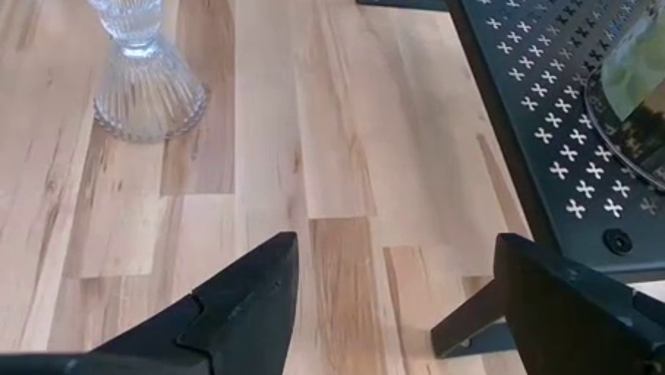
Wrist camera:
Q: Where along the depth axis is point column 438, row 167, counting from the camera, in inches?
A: 13.4in from the camera.
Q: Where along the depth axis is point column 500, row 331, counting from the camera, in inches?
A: 10.9in from the camera.
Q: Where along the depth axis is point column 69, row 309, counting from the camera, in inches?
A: 9.9in from the camera.
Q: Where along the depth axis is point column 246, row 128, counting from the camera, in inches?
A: 13.0in from the camera.
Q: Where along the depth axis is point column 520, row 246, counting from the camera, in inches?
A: 3.7in from the camera.
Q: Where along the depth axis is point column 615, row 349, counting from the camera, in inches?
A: 2.5in from the camera.
